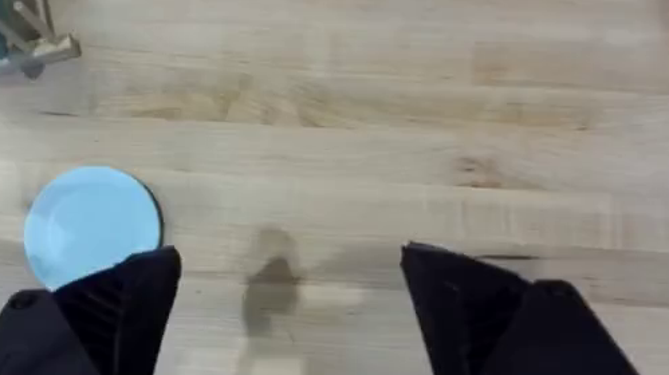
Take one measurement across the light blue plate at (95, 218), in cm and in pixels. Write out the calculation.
Actual span ≈ 11.5 cm
Edge pixels: (24, 245), (150, 194)
Span in pixels = sqrt((150 - 24)^2 + (245 - 194)^2) = 136 px
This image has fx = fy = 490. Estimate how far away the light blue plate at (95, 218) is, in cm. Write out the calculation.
Distance from the camera = focal length * actual span / span in pixels = 490 * 11.5 / 136 = 41.4 cm
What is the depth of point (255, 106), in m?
0.430
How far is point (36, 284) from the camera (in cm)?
41.6
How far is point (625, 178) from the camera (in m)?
0.411
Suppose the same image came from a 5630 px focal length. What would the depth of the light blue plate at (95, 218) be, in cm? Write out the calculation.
Distance from the camera = focal length * actual span / span in pixels = 5630 * 11.5 / 136 = 476.1 cm
